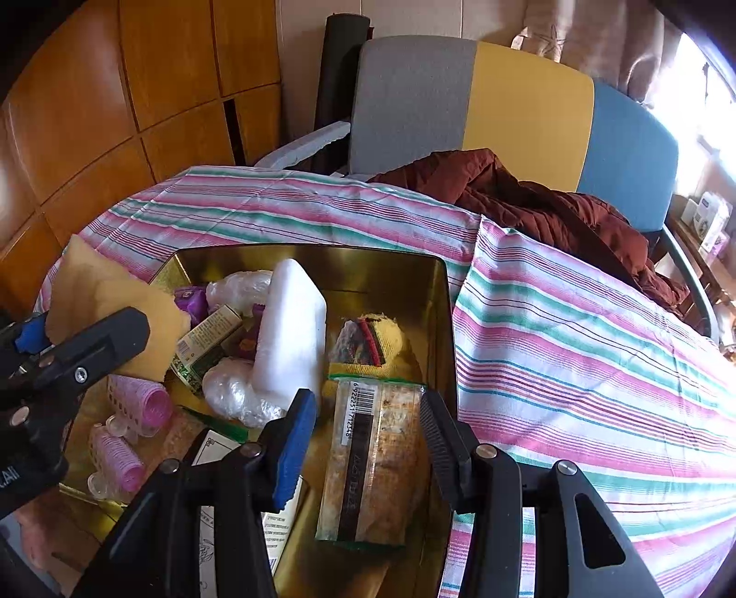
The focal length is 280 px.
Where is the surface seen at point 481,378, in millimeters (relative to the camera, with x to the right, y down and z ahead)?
(94, 46, 215)

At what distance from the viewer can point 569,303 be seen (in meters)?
0.260

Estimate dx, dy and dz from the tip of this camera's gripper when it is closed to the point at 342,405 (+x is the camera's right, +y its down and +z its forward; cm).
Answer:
(-1.4, 0.9, 2.1)

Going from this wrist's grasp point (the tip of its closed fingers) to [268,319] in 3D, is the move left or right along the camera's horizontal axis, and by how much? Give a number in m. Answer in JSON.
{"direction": "left", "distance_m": 0.057}

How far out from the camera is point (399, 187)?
1.508 feet

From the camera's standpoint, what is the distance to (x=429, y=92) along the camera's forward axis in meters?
0.625

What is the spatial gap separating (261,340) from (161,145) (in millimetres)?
962

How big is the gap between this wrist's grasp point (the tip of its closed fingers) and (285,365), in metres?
0.048

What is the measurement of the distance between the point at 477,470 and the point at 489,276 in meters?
0.265

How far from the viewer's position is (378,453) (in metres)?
0.141

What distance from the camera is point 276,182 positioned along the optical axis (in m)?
0.437

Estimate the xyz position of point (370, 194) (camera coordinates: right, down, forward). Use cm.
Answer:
(0.7, -18.5, 38.3)

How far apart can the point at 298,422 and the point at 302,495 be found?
10.0 cm

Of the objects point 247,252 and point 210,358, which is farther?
point 247,252

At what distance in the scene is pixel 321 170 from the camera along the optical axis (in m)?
0.944

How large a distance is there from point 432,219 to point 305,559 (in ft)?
1.236

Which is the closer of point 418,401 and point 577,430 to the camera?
point 418,401

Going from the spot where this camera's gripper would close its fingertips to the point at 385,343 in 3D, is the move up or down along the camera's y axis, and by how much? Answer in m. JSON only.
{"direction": "up", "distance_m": 0.023}

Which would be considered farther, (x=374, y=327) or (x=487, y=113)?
(x=487, y=113)

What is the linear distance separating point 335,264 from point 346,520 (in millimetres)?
196

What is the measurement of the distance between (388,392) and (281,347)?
0.063 meters

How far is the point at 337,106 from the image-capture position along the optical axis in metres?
0.810

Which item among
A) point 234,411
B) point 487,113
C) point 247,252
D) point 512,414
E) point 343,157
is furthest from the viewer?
point 343,157

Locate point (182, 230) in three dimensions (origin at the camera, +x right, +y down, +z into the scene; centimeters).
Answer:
(-29.5, -14.8, 36.9)

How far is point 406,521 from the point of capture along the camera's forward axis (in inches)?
5.19

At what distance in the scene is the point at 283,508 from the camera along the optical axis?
66 millimetres

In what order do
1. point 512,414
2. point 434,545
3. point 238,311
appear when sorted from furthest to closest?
point 238,311 → point 512,414 → point 434,545
